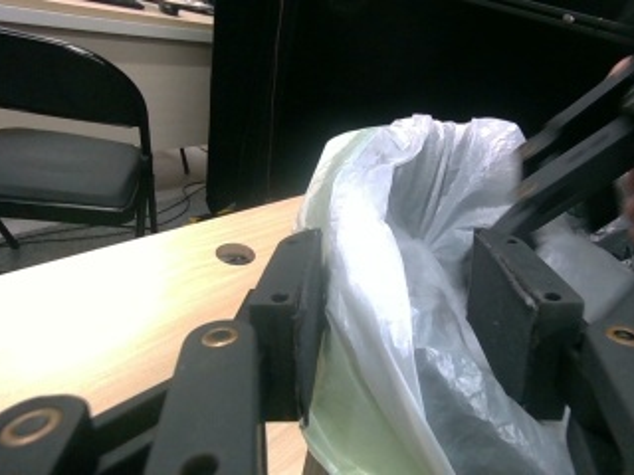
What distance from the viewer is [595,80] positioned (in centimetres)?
96.7

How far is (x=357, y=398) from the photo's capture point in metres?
0.087

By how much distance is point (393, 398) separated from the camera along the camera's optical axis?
8.1 cm

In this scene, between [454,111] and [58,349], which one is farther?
[454,111]

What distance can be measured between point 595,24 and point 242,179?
1.240 m

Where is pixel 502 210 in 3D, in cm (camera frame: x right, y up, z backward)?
(7.9, 1.1, -17.5)

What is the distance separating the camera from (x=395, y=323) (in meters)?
0.083

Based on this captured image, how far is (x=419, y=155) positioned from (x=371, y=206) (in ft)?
0.188

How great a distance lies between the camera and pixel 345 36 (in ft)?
4.701

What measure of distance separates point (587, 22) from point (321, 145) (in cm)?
91.6

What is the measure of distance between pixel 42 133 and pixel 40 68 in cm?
47.5

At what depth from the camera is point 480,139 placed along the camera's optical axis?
0.175 meters

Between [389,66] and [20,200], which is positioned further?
[389,66]

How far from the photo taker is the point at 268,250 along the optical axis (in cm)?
58.9

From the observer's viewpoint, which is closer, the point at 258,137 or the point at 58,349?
the point at 58,349

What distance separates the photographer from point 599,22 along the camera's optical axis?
0.929 meters

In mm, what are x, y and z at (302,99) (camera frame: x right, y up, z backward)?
(-51, 512, -1608)
